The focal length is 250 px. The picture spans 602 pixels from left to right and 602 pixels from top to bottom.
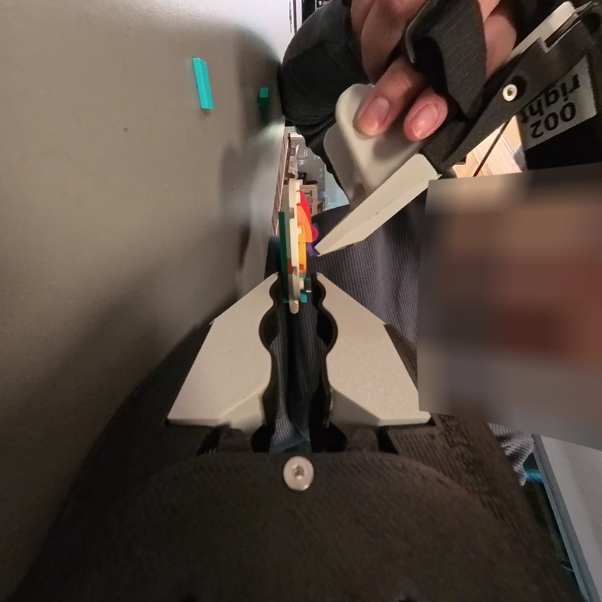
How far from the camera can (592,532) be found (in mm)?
1827

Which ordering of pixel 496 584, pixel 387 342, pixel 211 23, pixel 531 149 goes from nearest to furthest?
1. pixel 496 584
2. pixel 387 342
3. pixel 211 23
4. pixel 531 149

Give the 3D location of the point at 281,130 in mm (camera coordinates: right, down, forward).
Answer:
(-27, -232, 344)

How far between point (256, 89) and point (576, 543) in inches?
128.33

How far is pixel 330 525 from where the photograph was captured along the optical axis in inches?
1.71

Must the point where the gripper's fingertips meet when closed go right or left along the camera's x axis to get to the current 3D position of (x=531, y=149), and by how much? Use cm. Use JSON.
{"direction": "right", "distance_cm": 14.7}

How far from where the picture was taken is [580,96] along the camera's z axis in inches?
5.18

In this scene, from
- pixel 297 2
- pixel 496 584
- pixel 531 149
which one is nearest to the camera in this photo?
pixel 496 584

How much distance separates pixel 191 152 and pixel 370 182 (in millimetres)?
82

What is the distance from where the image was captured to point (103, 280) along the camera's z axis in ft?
0.20

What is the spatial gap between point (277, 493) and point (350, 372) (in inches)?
1.48

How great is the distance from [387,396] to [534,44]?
0.14 meters

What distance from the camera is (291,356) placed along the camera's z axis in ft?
0.89

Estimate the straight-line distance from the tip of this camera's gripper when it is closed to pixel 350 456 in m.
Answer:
0.11

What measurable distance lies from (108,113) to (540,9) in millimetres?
182

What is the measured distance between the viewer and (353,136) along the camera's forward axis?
122 millimetres

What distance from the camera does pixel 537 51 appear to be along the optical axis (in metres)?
0.10

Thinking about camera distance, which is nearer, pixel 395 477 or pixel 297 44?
pixel 395 477

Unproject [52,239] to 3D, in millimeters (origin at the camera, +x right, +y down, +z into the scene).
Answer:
(-48, -12, 49)

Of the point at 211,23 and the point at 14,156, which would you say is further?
the point at 211,23

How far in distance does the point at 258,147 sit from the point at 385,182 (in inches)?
5.77

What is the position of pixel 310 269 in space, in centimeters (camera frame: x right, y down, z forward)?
(1.0, -3.4, 27.2)

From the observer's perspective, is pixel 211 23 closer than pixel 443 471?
No

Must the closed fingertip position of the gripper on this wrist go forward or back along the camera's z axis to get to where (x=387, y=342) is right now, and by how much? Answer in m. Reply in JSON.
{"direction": "back", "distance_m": 0.065}

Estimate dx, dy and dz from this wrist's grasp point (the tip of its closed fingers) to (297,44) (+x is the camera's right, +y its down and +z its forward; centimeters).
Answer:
(-0.4, -22.0, 7.9)

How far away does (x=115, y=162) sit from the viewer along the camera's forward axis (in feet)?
0.21

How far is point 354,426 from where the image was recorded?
0.227 ft
